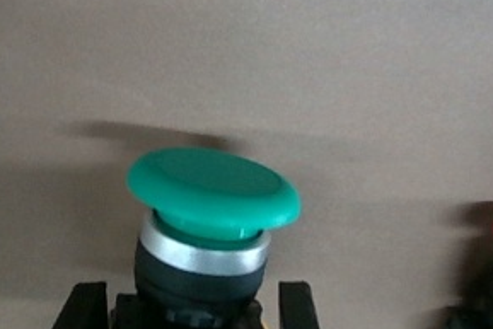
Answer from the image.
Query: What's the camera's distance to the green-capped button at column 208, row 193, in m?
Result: Depth: 0.131 m.
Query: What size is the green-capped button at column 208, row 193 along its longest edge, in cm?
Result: 3.6 cm or so.
